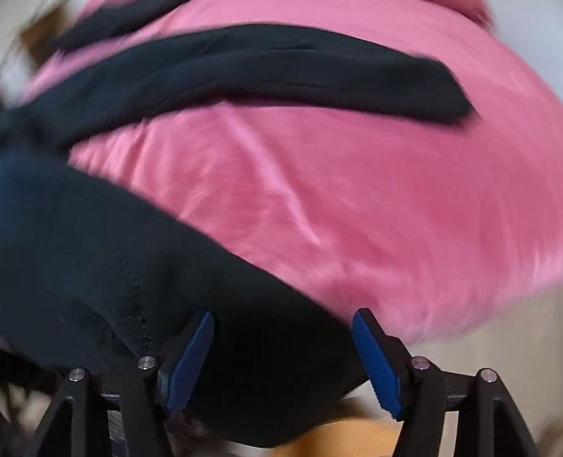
How far back from the lens is point column 315, row 77? Use a full sentence.
Answer: In camera coordinates, point column 315, row 77 has a depth of 165 mm.
the depth at point column 443, row 89? Use a full sentence.
Answer: From where the picture was taken, point column 443, row 89 is about 168 mm away.
Who's closer to the camera, point column 192, row 133 or point column 179, row 353? Use a full sentence.
Answer: For point column 192, row 133 versus point column 179, row 353, closer to the camera is point column 179, row 353.
How far back from the lens is point column 293, row 306? Tell me briefly.
Answer: Point column 293, row 306 is at a depth of 107 mm.
Of the two, point column 328, row 125 and point column 355, row 235, which is closest to the camera? Use a full sentence.
Answer: Between point column 328, row 125 and point column 355, row 235, the one more in the foreground is point column 355, row 235.
